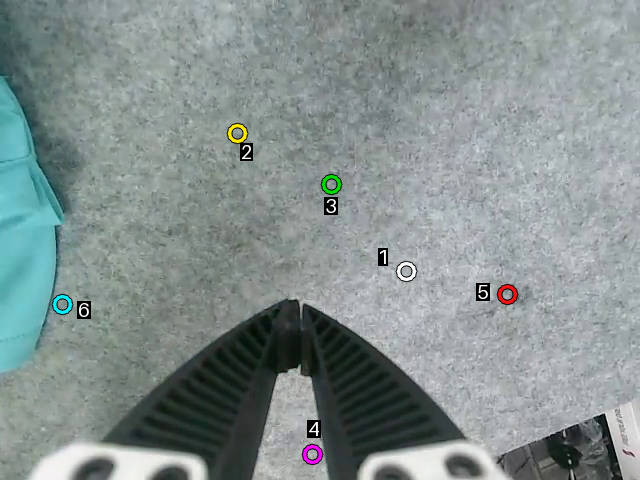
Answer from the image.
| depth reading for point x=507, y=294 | 0.265 m |
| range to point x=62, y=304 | 0.240 m |
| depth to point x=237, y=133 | 0.226 m |
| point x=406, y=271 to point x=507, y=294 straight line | 0.063 m |
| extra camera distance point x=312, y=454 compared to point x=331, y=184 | 0.043 m |
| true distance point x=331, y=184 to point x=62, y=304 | 0.156 m |
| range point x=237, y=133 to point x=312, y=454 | 0.197 m |
